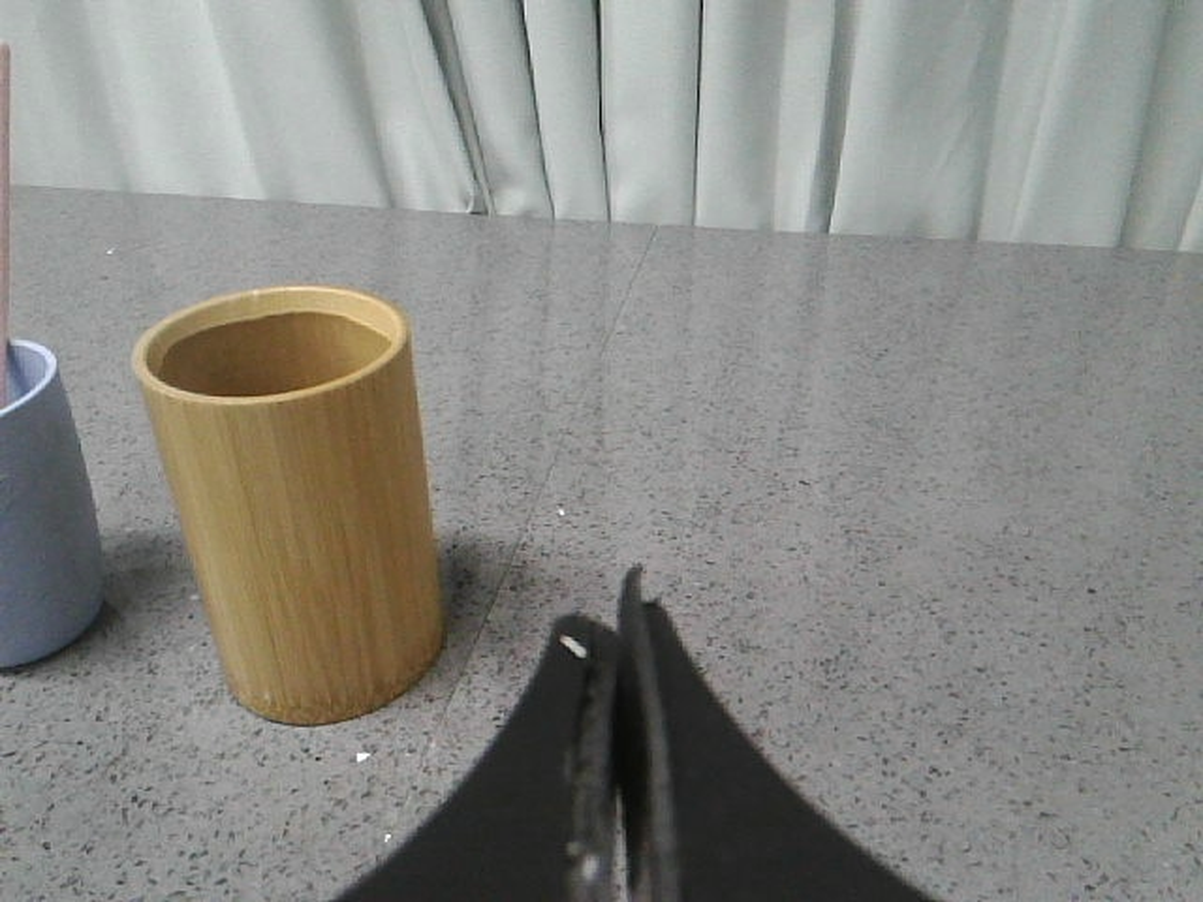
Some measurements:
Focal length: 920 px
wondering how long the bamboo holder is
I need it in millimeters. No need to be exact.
Approx. 149 mm
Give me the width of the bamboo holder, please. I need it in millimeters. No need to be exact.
Approx. 77 mm
